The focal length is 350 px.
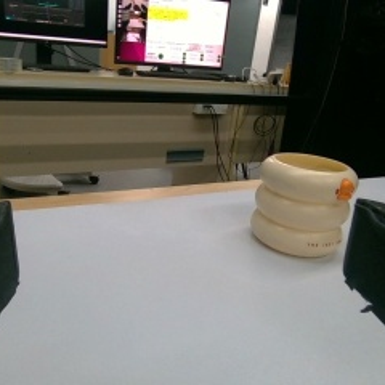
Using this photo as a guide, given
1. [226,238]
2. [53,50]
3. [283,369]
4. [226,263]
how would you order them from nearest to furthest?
1. [283,369]
2. [226,263]
3. [226,238]
4. [53,50]

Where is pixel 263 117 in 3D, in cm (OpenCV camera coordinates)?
(36.5, -39.0, 189.3)

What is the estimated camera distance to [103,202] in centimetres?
53.1

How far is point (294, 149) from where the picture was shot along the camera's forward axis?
167.0cm

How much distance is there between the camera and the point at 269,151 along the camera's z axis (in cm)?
198.2

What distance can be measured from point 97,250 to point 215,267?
126 mm

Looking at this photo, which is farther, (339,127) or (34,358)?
(339,127)

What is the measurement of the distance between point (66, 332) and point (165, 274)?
0.116 meters

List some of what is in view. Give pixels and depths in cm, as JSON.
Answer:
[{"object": "cup", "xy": [303, 204], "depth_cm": 38.6}]

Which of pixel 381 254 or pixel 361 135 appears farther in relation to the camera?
pixel 361 135

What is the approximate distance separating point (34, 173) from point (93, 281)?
1275mm

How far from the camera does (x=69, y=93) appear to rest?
1.085 metres

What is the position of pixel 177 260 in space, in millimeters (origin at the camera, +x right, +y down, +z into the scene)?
(-17, 72, 368)

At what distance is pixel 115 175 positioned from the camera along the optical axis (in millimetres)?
2395

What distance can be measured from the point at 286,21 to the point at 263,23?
0.306 meters

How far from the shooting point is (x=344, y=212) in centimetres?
39.9

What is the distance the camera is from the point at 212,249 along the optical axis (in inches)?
15.81

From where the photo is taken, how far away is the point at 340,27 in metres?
1.459
